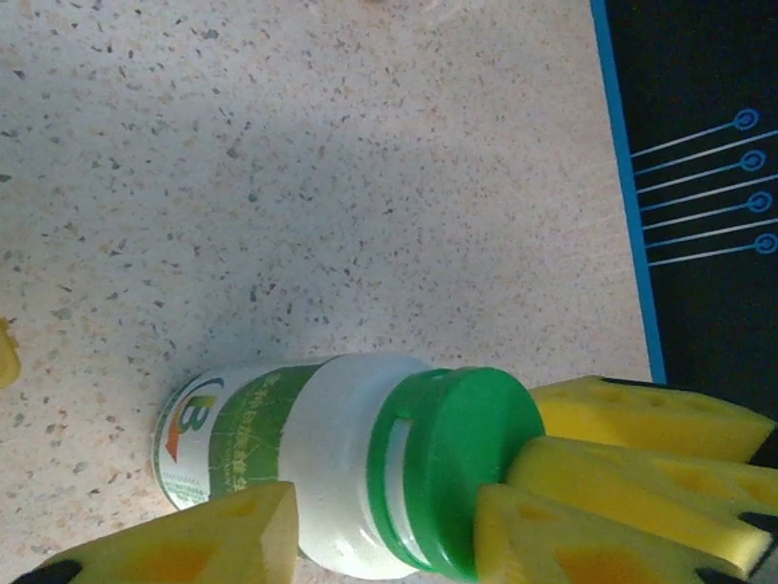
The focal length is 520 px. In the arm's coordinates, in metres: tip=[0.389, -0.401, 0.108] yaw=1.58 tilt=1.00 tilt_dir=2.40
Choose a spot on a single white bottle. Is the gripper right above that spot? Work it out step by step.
Single white bottle: at (283, 456)
Where the gripper would land: (383, 512)
Error right in the picture ≈ -0.003 m
Error up in the picture ≈ 0.009 m
Picture right, in the arm's axes = (cos(yaw), sin(yaw)) = (cos(1.58), sin(1.58)) = (-0.009, 1.000)
Picture up, in the arm's axes = (-sin(yaw), cos(yaw)) = (-1.000, -0.009)
Move = error right * picture right + error up * picture up = -0.003 * (-0.009, 1.000) + 0.009 * (-1.000, -0.009) = (-0.009, -0.003) m
New position = tip + move = (0.389, -0.401) + (-0.009, -0.003) = (0.380, -0.404) m
Distance to move = sqrt((-0.009)^2 + (-0.003)^2) = 0.009 m
Lined up (within 0.02 m)? 0.009 < 0.02, so yes
